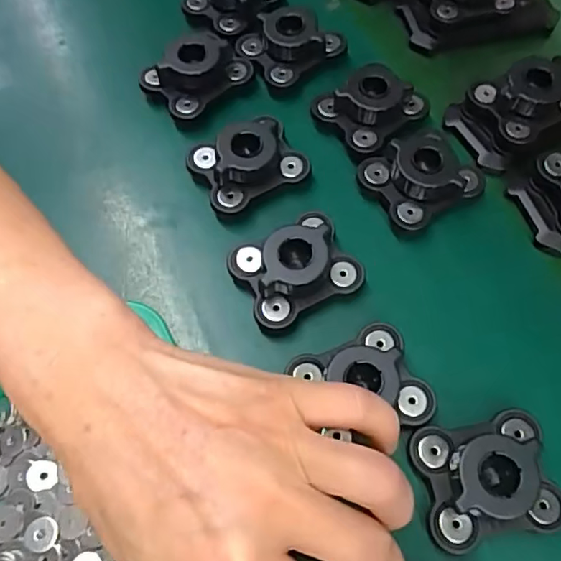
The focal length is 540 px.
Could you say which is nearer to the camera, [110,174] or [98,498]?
[98,498]

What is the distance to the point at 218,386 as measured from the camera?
19.6 centimetres

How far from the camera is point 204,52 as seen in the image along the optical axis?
1.038 feet

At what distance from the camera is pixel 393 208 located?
291mm

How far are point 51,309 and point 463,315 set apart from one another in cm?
21.4

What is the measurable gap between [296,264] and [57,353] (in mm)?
117

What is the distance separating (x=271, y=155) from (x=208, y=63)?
7.3 centimetres

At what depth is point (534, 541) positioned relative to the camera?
0.290 meters

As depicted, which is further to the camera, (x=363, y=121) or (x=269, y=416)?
(x=363, y=121)

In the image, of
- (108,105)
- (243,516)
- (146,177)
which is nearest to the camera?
(243,516)

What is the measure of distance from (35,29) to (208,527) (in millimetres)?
601

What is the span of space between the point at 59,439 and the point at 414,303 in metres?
0.191

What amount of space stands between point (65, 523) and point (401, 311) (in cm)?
19.0

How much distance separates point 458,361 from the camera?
307 millimetres

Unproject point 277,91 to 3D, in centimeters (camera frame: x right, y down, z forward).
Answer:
(-0.2, -11.7, 33.6)

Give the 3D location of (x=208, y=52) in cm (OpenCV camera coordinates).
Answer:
(-4.2, -13.3, 31.6)

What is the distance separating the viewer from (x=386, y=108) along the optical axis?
305 mm

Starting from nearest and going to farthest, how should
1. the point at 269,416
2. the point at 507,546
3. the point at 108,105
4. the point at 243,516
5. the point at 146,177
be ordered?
the point at 243,516 → the point at 269,416 → the point at 507,546 → the point at 108,105 → the point at 146,177

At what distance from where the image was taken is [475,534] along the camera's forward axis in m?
0.227

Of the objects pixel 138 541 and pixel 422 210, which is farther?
pixel 422 210

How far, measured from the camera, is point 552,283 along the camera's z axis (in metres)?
0.303

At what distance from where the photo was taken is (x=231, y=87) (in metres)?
0.333

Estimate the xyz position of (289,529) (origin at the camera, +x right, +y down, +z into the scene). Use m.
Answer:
(0.003, 0.080, 0.177)
